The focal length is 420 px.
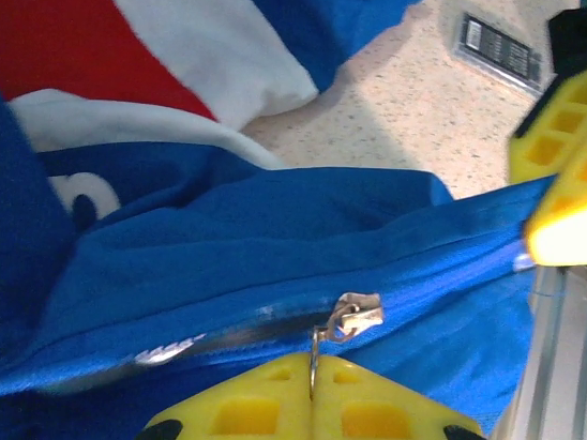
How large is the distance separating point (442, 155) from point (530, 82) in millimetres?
132

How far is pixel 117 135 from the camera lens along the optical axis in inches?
7.64

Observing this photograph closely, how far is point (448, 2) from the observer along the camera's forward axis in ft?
1.24

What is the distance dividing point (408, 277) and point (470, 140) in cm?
23.2

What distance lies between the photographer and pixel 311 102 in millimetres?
284

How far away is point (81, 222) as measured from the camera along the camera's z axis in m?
0.20

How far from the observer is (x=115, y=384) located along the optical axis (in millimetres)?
141

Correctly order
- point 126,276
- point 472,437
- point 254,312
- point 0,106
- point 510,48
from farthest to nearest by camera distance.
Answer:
point 510,48 → point 0,106 → point 126,276 → point 254,312 → point 472,437

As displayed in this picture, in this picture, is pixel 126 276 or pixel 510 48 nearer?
pixel 126 276

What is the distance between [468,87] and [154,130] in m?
0.26

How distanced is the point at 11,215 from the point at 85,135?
0.05 m

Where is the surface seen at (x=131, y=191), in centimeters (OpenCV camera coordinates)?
(-7.6, -1.4, 19.9)

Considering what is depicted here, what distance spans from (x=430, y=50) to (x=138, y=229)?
289 millimetres

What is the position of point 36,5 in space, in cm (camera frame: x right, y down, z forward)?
(-14.5, -12.1, 24.0)

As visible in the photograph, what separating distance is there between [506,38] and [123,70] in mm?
324

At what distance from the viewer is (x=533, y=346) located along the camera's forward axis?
10.05 inches

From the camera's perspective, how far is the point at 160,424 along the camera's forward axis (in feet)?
0.21

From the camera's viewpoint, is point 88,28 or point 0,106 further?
point 88,28

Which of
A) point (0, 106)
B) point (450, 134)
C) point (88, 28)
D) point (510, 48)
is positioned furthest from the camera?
point (510, 48)

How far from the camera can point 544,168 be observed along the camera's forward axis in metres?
0.13

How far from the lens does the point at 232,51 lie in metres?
0.26

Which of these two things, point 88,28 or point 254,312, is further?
point 88,28

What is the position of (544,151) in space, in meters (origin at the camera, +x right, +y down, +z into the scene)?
(0.085, -0.023, 0.138)
